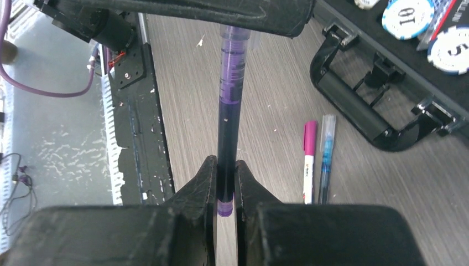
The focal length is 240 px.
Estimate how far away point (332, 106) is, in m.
0.28
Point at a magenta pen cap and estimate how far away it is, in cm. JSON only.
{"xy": [311, 124], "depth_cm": 28.2}
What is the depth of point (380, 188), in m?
0.25
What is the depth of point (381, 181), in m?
0.25
